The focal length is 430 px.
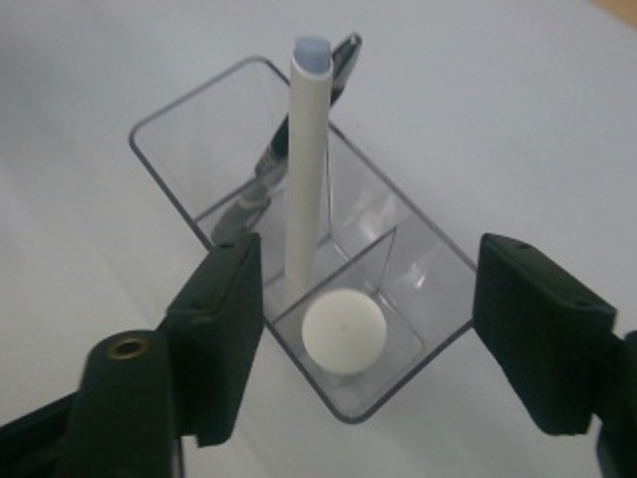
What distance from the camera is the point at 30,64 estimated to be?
1.011 ft

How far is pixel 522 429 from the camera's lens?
207mm

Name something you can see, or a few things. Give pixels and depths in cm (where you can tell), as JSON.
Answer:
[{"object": "white pen", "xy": [307, 170], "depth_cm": 14.7}, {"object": "black pen", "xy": [279, 146]}]

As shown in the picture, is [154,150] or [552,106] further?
[552,106]

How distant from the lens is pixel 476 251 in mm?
244

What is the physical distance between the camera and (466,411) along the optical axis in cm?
21.1

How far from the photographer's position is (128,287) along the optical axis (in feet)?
0.791

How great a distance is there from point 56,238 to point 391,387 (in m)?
0.218

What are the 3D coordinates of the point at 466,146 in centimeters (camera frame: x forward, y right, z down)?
(27.2, 9.4, -5.8)

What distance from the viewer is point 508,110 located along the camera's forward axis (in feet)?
0.926

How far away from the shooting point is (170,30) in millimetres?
319

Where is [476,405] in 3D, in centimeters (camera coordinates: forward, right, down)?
(21.2, 7.8, 8.2)

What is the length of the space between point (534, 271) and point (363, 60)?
0.850 ft

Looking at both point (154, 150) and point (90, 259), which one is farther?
point (90, 259)

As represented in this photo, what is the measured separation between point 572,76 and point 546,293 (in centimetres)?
28.4

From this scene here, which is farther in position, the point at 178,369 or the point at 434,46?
the point at 434,46

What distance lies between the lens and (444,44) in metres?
0.307

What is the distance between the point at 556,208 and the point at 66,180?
299mm
